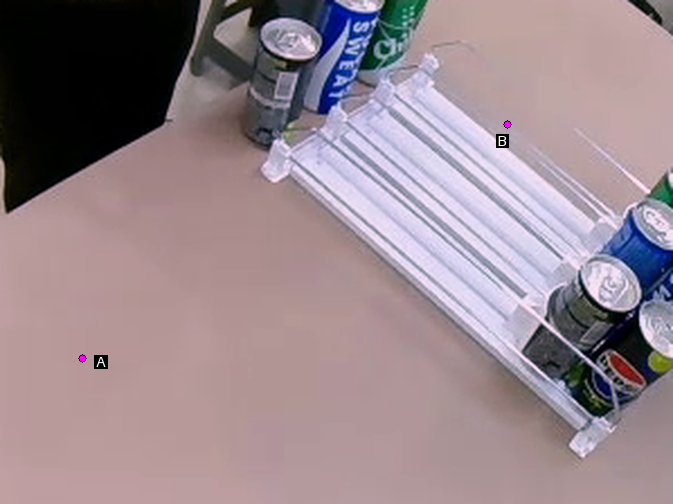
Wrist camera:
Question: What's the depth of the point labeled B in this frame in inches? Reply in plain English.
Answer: 34.1 inches from the camera.

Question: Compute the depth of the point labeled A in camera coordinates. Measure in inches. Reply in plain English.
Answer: Roughly 23.0 inches from the viewpoint.

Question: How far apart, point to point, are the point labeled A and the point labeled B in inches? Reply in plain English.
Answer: Just about 20.3 inches.

